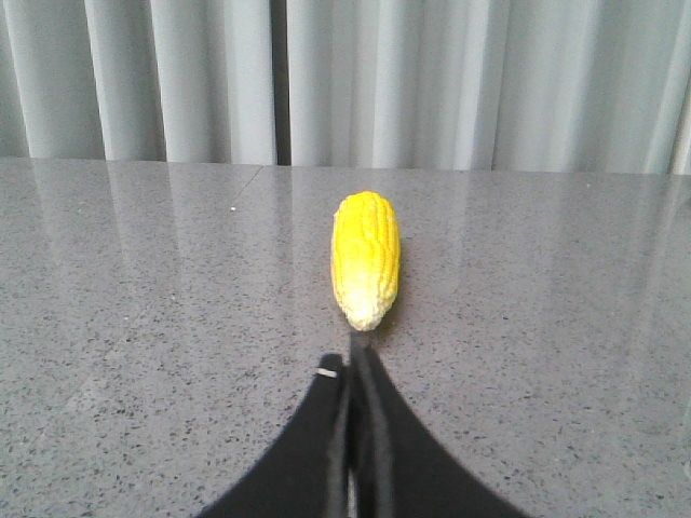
**Question:** Figure out the distance from the fingertips to the corn. No need to be exact.
**Answer:** 232 millimetres.

